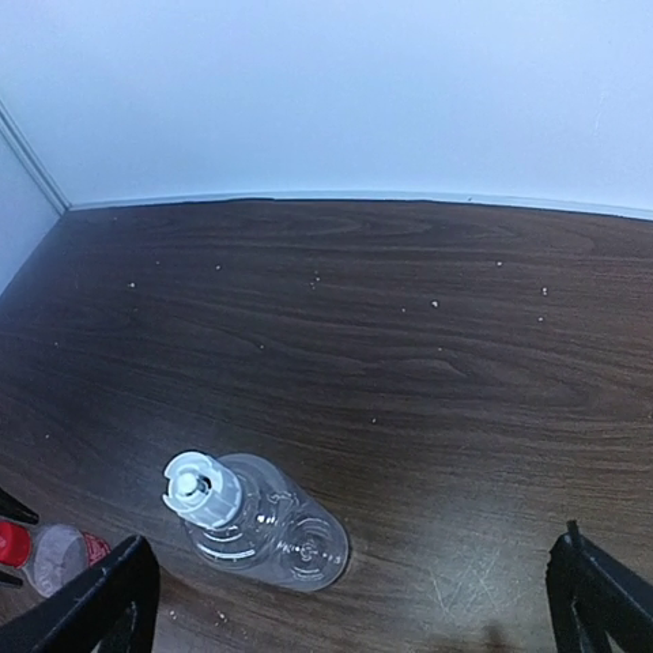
<question>If the white cap seen at (202, 490) were moved farther out on its current side of the gripper, which way would it go in the image, right or left?</question>
<answer>Left.</answer>
<question>I want a half-size crop that excludes the white cap seen at (202, 490). Which half do I discard, left or right?</question>
<answer>Left.</answer>
